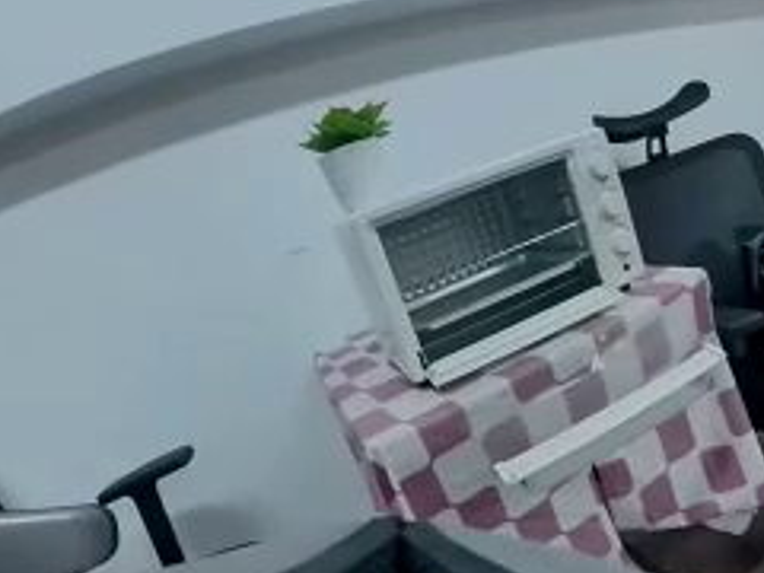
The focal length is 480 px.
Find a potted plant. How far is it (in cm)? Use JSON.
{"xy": [348, 132], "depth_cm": 68.5}
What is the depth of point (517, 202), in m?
0.882
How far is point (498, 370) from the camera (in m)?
0.644
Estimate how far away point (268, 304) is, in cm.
110.9
